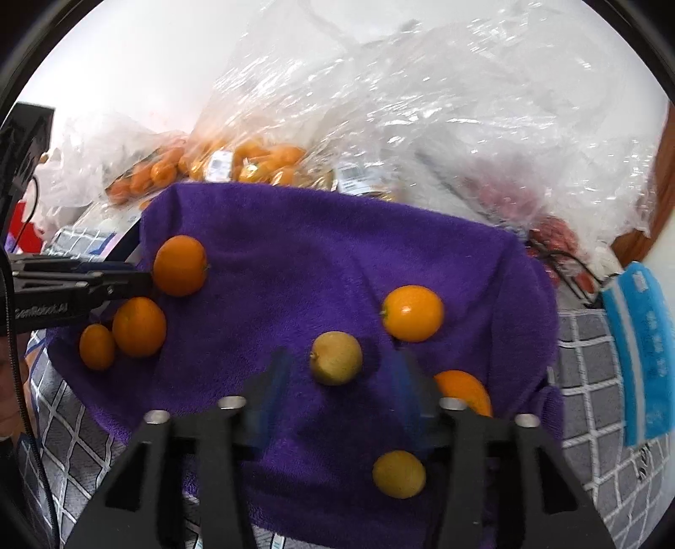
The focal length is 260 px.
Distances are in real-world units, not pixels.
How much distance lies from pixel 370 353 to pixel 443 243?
97 millimetres

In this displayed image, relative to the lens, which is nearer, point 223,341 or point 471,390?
point 471,390

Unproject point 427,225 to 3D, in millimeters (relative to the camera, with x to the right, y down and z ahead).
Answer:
(62, -46, 180)

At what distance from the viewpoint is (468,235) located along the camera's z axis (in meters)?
0.17

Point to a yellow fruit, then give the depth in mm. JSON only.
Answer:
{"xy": [399, 474], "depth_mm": 91}

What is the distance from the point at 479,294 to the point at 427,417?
0.13 meters

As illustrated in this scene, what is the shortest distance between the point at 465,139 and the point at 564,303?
16.2 centimetres

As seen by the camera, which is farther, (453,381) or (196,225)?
(196,225)

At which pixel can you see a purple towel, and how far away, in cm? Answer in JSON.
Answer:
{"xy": [317, 245], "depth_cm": 19.6}

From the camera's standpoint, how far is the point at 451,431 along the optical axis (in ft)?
0.20

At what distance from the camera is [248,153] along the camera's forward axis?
9.48 inches

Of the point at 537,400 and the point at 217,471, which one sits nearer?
the point at 217,471

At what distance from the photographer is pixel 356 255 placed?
0.625ft

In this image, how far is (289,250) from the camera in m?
0.19

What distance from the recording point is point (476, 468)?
1.76 inches

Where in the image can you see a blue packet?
(641, 350)

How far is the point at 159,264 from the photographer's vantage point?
0.464 feet

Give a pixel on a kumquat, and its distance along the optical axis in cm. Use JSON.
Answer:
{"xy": [412, 312], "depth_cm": 13.4}

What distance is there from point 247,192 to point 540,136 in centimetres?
23.0

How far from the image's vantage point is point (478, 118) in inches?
5.33

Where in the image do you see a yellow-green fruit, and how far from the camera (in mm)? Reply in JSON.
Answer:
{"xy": [336, 357], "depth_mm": 122}

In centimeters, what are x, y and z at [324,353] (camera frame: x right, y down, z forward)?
(-0.8, 3.2, 12.4)
